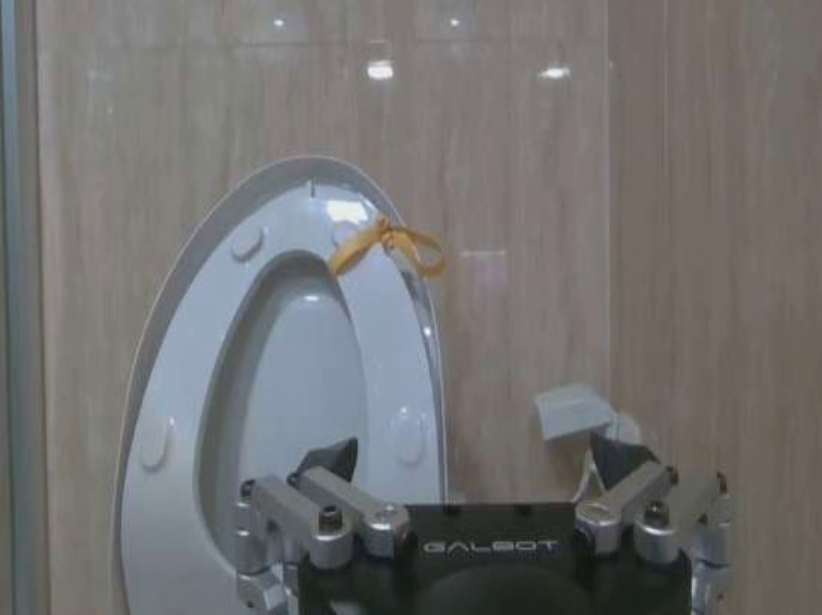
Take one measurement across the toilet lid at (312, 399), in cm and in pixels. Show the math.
Real span: about 38.4 cm
Edges: (128, 399), (442, 399)
Span in the image = 442 - 128 = 314 px
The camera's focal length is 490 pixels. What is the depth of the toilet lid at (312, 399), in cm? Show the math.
Depth = focal length * real span / span in the image = 490 * 38.4 / 314 = 59.9 cm
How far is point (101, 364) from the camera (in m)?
0.88
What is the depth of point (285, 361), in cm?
63.4
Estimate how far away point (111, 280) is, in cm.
88.3
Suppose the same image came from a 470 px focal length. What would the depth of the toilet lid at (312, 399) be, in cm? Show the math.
Depth = focal length * real span / span in the image = 470 * 38.4 / 314 = 57.5 cm
